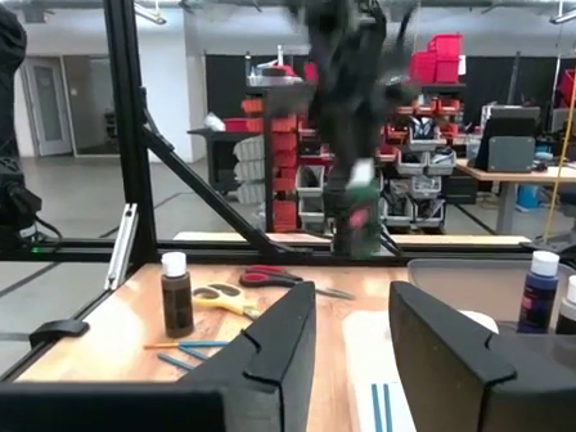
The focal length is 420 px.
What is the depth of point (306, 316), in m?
0.08
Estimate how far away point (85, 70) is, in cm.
469.9
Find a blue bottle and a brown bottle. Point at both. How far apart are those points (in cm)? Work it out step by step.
Blue bottle: at (541, 279), depth ≈ 47.7 cm
Brown bottle: at (175, 282), depth ≈ 48.0 cm
Offset in the image plane ≈ 42.4 cm
Depth offset = 48.0 − 47.7 = 0.3 cm
Total distance = √(offset in the image plane² + depth offset²) = √(42.4² + 0.3²) = 42.4 cm
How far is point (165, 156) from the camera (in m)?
0.67
